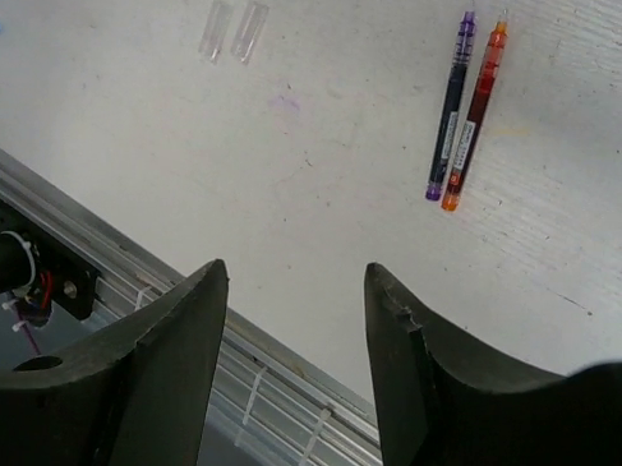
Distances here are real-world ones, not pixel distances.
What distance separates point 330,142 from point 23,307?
47.1cm

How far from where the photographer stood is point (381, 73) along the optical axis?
325 millimetres

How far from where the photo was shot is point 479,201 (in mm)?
316

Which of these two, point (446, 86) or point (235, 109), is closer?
point (446, 86)

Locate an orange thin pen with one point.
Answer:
(478,111)

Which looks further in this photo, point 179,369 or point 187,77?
point 187,77

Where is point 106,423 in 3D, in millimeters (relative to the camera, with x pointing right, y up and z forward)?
(-27, -25, 67)

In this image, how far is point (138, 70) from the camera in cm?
42.6

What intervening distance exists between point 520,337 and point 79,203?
431 millimetres

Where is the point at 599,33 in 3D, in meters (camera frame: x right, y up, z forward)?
(0.155, 0.107, 0.262)

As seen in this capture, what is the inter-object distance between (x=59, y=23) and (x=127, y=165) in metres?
0.147

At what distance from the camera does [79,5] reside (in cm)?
44.0

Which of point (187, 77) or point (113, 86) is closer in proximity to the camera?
point (187, 77)

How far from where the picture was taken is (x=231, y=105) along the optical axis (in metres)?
0.389

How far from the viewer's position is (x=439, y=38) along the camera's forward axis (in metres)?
0.302

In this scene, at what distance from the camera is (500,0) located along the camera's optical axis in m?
0.280

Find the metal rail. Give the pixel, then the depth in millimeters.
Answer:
[290,396], 447 millimeters

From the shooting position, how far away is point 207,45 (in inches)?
15.14

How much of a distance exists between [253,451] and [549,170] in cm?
36.8
